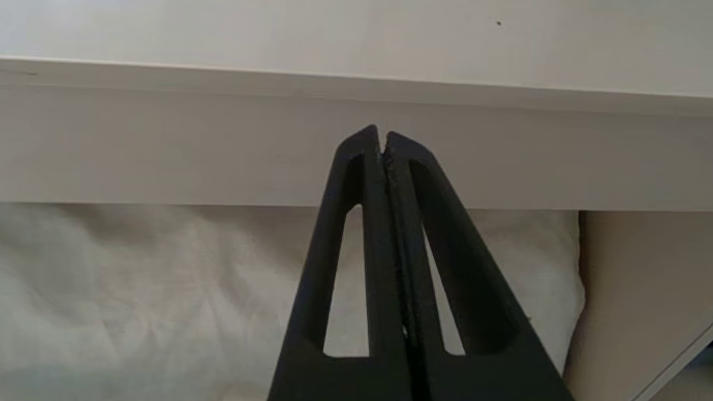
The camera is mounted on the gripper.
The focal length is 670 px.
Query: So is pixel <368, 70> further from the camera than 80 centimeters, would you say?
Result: No.
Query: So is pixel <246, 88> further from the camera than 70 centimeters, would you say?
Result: No.
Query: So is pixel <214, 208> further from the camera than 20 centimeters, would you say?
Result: Yes.
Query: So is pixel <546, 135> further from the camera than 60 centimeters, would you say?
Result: No.
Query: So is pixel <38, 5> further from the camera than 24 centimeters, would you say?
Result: Yes.
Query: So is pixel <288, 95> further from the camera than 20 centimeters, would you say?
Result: Yes.
